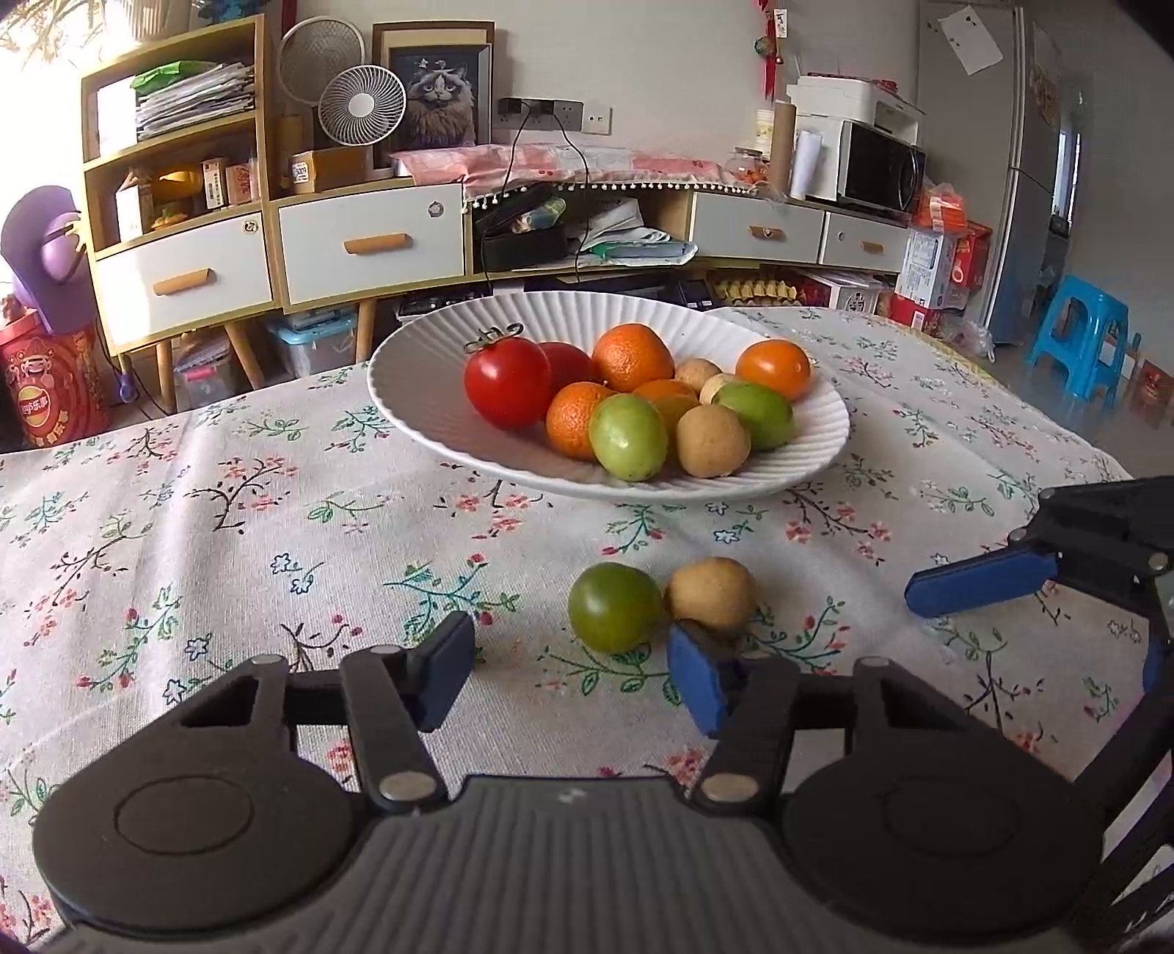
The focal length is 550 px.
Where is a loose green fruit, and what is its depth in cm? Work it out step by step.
Position in the image: (614, 607)
Endpoints: (568, 621), (661, 593)
Apparent size = sqrt((661 - 568)^2 + (621 - 593)^2) = 97 px
True size ≈ 2.8 cm
Depth = focal length * true size / apparent size = 550 * 2.8 / 97 = 15.9 cm
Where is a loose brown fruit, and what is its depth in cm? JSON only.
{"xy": [711, 592], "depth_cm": 14.7}
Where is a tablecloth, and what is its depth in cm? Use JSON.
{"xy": [220, 529], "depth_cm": 19.0}
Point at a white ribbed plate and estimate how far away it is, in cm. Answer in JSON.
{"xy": [410, 411], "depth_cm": 19.0}
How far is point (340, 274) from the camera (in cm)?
91.8
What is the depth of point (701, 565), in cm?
15.3
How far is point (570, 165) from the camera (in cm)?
99.1
